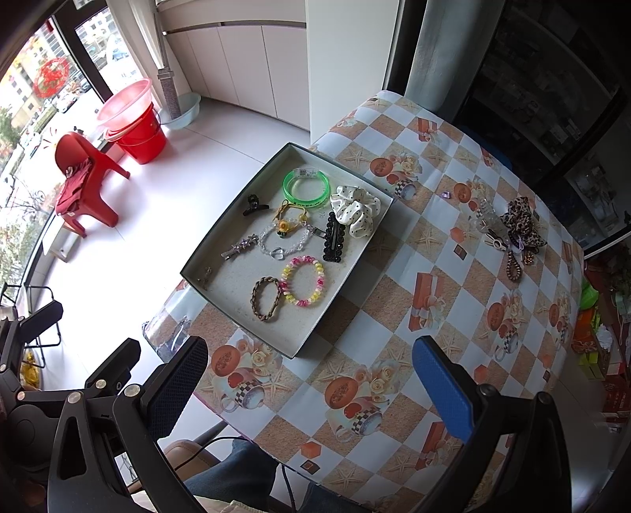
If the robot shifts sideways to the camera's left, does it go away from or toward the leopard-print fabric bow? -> away from
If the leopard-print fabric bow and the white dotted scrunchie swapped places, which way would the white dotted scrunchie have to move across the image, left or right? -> right
